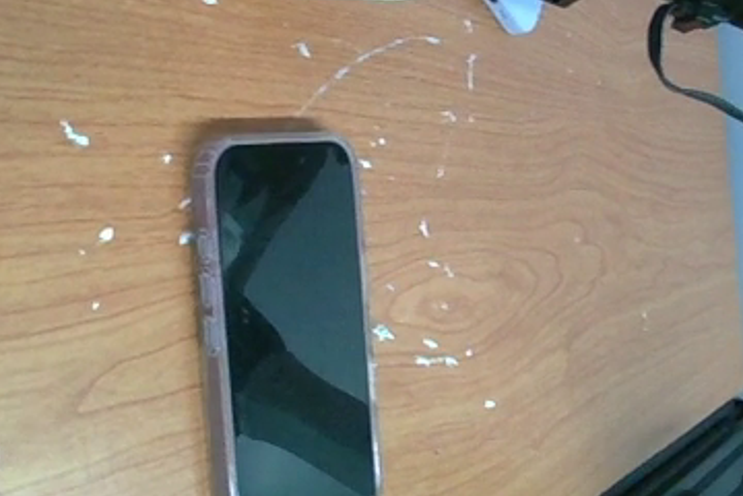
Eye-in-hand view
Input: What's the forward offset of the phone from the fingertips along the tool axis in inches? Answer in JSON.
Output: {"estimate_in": 6.2}
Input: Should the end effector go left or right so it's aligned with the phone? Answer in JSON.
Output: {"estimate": "left"}
